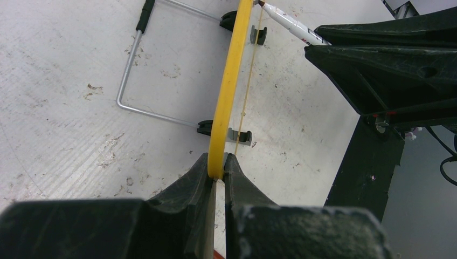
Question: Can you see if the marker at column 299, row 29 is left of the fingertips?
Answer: No

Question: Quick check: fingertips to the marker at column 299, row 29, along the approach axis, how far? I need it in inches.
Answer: 3.6 inches

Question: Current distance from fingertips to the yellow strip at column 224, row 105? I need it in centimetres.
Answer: 6.5 centimetres

